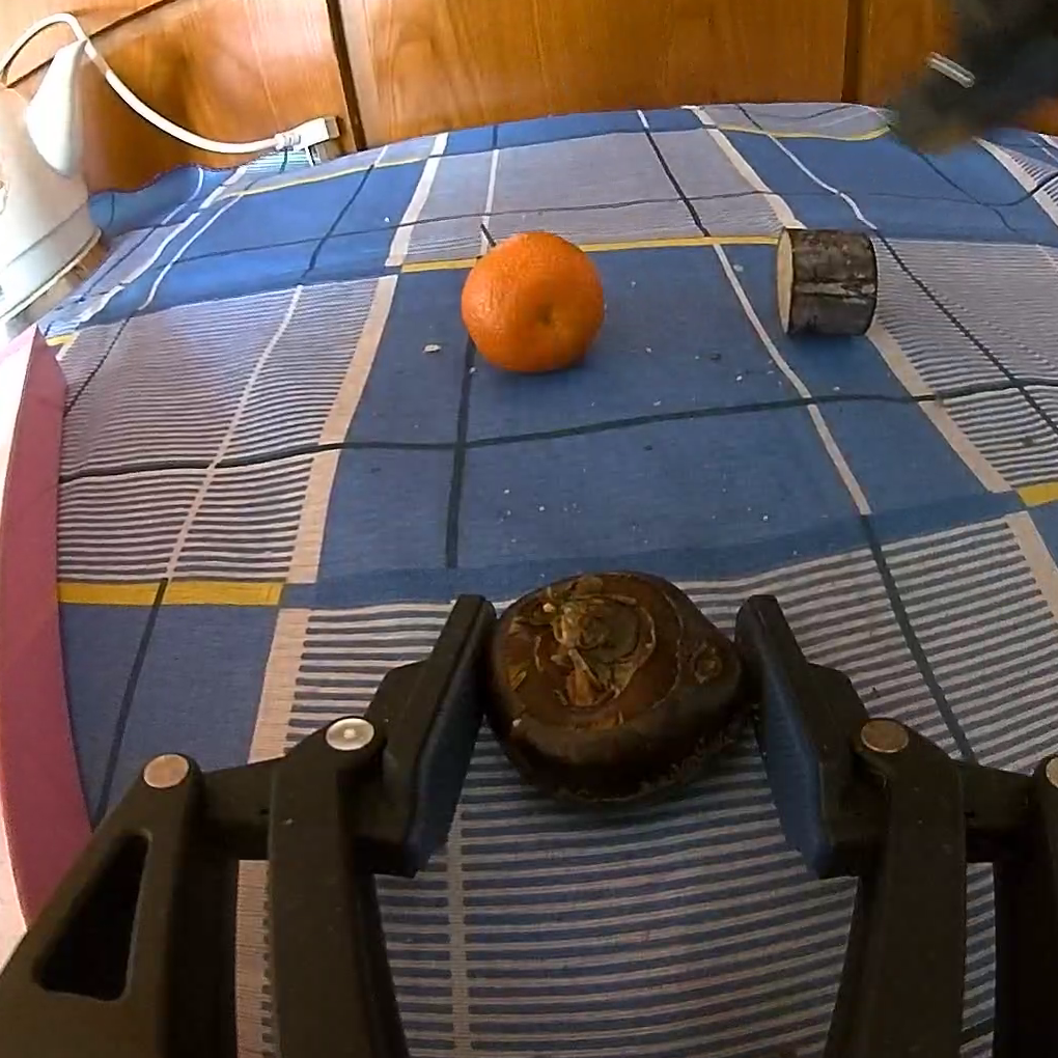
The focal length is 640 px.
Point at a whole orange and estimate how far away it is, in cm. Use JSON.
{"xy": [529, 301], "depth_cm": 16.8}
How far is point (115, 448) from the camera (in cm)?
16.5
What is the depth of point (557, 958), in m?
0.07
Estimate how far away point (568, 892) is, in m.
0.08
